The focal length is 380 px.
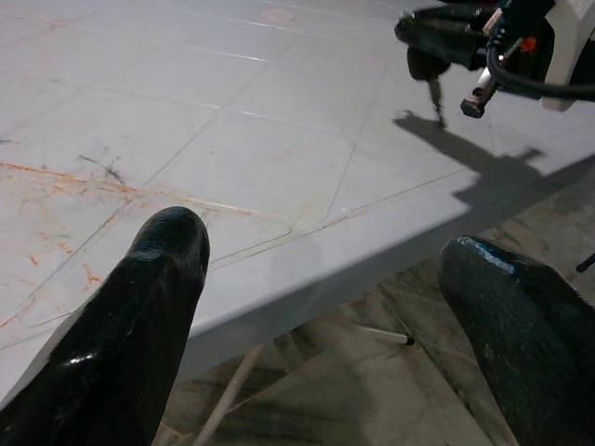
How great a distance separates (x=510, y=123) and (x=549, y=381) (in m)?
0.36

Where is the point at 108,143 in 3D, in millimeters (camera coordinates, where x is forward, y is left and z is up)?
(258, 133, 55)

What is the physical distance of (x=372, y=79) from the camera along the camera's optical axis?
0.39 meters

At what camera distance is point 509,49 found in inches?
8.26

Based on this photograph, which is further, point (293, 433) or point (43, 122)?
point (293, 433)

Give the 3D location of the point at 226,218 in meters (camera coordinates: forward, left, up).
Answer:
(0.222, 0.044, 0.003)

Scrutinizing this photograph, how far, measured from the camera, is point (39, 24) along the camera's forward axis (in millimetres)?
388

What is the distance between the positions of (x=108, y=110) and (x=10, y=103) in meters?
0.07

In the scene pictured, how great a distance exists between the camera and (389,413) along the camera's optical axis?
0.85 meters

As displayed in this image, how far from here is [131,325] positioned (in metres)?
0.06

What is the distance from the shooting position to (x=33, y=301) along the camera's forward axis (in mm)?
172

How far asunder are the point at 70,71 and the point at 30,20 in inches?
5.21

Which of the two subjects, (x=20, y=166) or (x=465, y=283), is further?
(x=20, y=166)

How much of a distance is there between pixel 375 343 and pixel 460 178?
750mm

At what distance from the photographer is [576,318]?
0.209ft

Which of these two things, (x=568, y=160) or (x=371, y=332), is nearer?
(x=568, y=160)

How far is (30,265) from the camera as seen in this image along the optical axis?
0.607 ft

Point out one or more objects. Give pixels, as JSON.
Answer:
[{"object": "small dark key", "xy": [433, 93]}]
